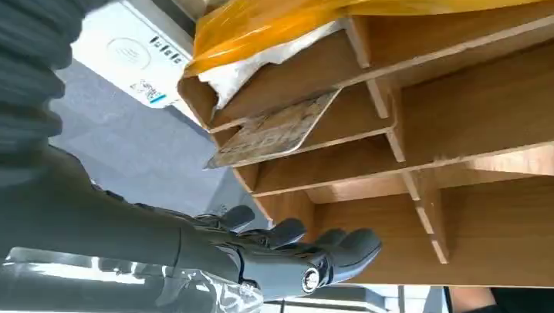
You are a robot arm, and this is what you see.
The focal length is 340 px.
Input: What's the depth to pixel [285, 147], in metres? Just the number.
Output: 0.122
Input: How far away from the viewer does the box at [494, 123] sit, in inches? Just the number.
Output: 5.7
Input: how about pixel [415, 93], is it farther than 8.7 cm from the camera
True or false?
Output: True.
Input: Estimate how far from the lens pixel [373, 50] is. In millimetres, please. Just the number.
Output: 144
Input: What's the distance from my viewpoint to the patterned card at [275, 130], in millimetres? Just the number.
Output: 145
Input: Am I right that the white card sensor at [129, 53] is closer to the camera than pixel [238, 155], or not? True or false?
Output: False.
